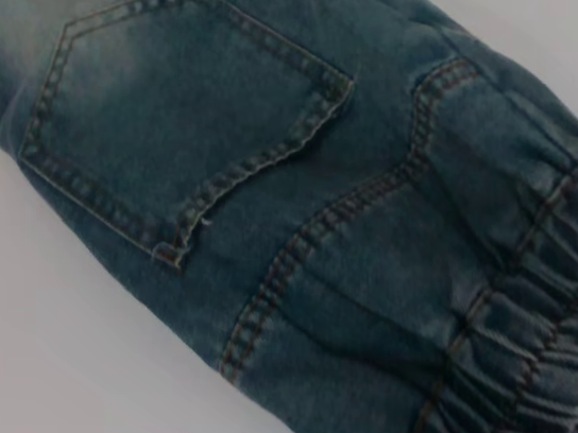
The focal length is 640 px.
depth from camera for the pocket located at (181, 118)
approx. 0.291 m

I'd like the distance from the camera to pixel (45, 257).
approx. 0.307 m

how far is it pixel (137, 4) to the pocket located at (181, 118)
approx. 0.070 m

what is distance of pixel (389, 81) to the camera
approx. 0.266 m

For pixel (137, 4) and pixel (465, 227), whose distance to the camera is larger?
pixel (137, 4)

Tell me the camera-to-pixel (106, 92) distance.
approx. 0.305 m

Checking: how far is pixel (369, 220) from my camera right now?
approx. 0.251 m

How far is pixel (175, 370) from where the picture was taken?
approx. 0.270 m

